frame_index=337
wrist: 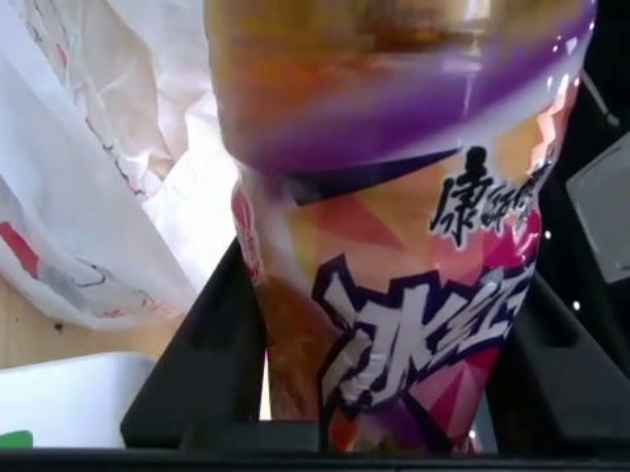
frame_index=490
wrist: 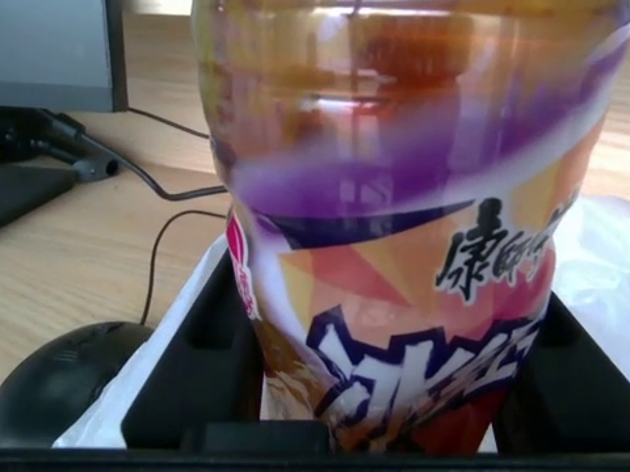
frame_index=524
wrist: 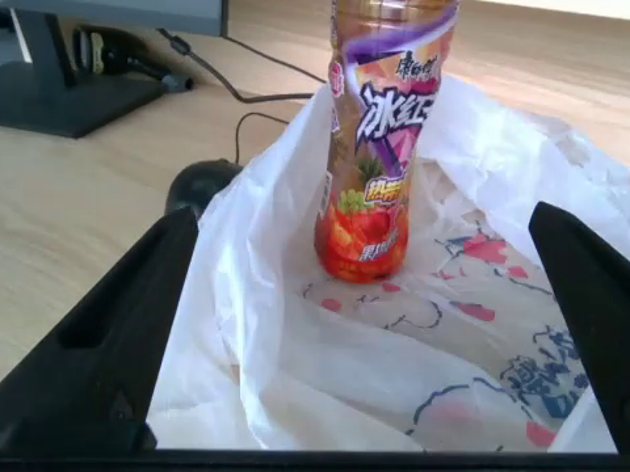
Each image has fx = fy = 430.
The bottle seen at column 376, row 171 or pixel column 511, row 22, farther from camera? pixel column 511, row 22
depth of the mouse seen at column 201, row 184 13.8 inches
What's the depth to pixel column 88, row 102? 21.2 inches
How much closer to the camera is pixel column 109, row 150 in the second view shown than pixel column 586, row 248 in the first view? 107.4 inches
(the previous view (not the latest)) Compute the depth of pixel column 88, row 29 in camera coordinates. 10.8 inches
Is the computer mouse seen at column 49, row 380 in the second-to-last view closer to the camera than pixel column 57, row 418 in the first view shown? no
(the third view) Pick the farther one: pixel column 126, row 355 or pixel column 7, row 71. pixel column 7, row 71
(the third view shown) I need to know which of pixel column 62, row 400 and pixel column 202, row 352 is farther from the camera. pixel column 202, row 352
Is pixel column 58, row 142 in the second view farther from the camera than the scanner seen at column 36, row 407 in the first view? yes
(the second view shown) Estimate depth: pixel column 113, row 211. 15.9 inches
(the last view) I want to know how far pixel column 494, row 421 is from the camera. 8.3 inches
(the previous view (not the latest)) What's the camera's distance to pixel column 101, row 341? 8.4 inches
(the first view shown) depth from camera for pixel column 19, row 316 6.5 inches
